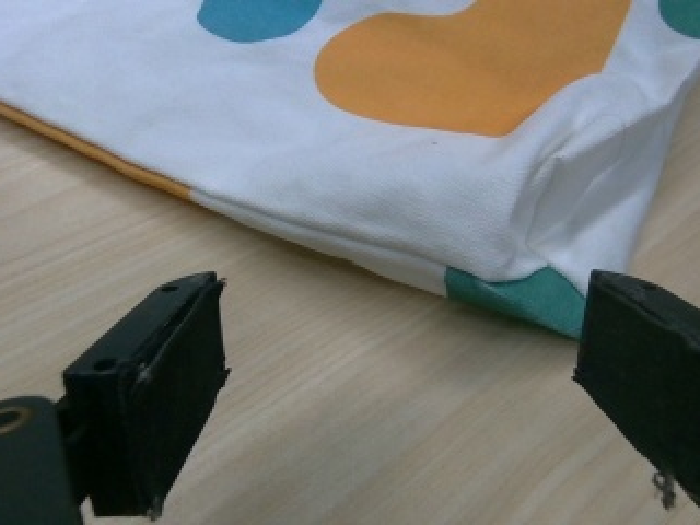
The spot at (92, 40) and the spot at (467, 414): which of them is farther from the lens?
The spot at (92, 40).
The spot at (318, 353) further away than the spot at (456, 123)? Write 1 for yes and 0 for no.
0
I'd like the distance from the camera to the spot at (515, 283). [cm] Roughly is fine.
14 cm.
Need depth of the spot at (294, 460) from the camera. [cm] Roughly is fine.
13 cm.
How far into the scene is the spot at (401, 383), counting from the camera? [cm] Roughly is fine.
14 cm.
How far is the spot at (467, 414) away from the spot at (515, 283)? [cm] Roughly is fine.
4 cm.
